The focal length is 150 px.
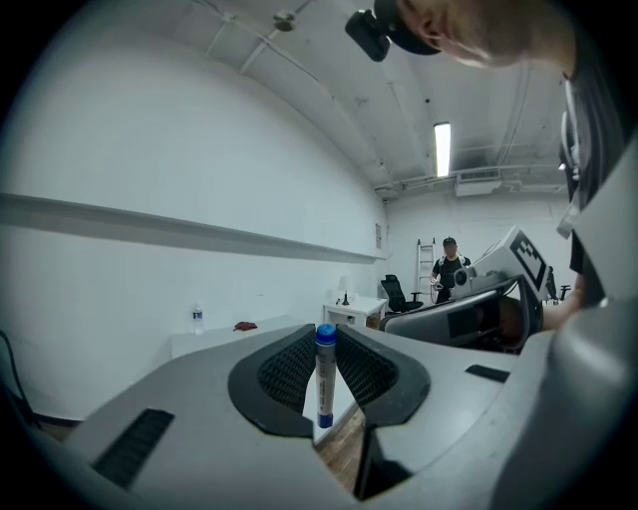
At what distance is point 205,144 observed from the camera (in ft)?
2.216

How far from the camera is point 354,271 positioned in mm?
2346

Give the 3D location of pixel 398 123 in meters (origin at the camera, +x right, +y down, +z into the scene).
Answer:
(1.021, -1.718, 1.472)

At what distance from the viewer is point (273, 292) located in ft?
4.008

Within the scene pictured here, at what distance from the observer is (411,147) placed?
6.113 feet

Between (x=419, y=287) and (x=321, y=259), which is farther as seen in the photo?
(x=419, y=287)

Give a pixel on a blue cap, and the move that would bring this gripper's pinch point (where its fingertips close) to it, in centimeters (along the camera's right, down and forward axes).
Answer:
(326, 336), offset (-0.4, 0.4, -1.4)

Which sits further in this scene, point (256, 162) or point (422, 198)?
point (422, 198)

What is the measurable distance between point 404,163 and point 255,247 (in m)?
2.795

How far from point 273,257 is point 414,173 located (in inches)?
119.52

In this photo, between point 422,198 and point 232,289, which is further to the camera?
point 422,198

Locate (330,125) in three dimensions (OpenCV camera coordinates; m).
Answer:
(0.124, -1.584, 1.516)

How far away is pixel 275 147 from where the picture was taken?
1096 millimetres

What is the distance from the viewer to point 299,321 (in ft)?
3.838

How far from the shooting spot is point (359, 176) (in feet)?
7.952

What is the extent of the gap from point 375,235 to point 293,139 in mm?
2207

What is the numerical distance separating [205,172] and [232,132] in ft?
1.282

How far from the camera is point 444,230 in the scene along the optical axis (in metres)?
2.683
